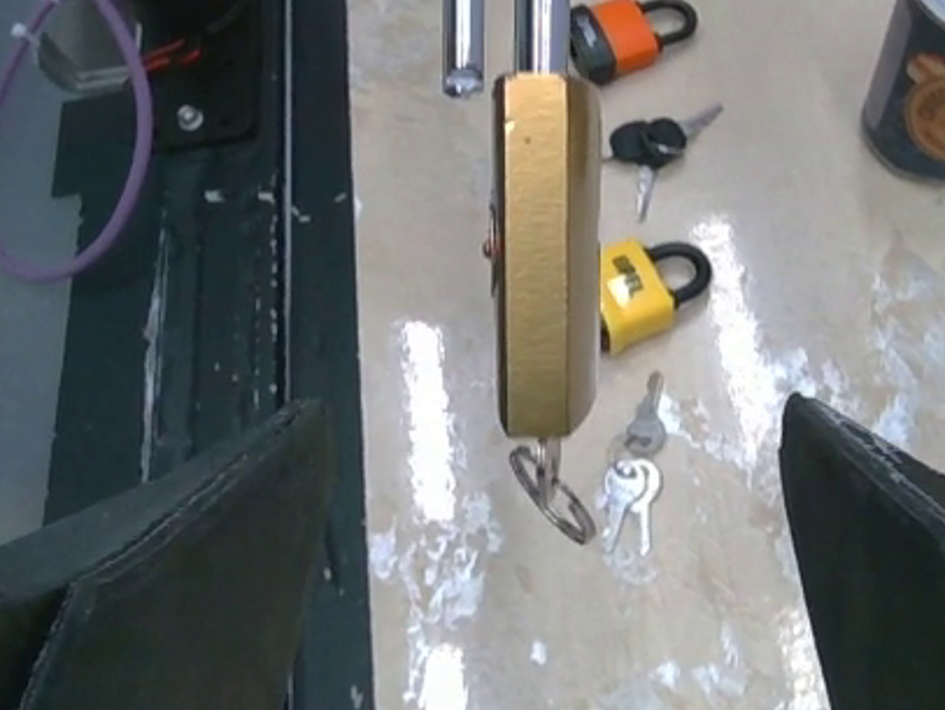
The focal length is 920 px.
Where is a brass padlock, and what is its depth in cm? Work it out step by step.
Location: (550, 247)
Edges: (545, 73), (545, 438)
Apparent span = 438 - 73 = 365 px
Actual span ~ 5.0 cm
Distance from the camera = focal length * actual span / apparent span = 920 * 5.0 / 365 = 12.6 cm
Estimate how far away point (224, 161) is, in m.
0.499
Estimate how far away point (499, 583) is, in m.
0.395
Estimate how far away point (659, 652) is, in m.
0.376
